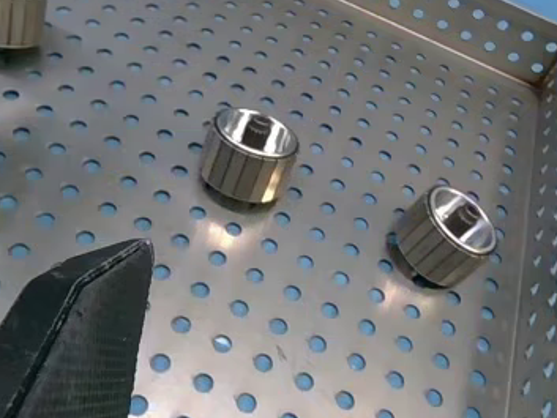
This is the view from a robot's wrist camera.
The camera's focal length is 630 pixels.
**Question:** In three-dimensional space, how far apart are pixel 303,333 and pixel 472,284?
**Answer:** Just about 7.8 centimeters.

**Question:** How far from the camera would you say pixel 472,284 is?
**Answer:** Depth: 24.9 centimeters.

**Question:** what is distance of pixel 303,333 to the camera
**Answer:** Close to 21.7 centimeters.

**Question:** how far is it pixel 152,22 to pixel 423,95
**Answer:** Looks like 14.3 centimeters.

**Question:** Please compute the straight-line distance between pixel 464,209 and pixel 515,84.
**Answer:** That's roughly 15.2 centimeters.

